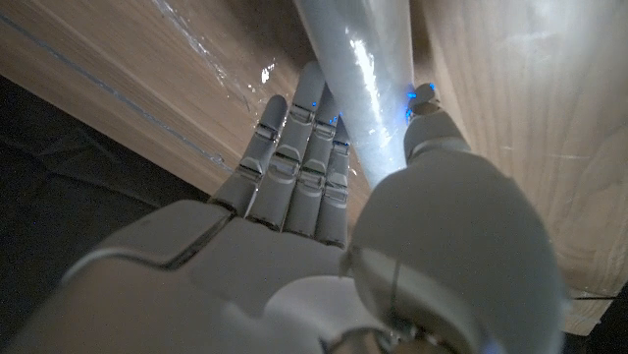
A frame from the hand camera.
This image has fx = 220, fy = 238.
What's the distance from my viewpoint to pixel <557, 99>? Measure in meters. About 0.123 m
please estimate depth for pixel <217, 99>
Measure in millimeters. About 228 mm
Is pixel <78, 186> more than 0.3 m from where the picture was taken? Yep
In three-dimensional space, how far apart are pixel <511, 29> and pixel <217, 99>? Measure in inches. About 9.2 in
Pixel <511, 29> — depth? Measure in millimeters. About 105 mm
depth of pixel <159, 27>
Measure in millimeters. About 174 mm
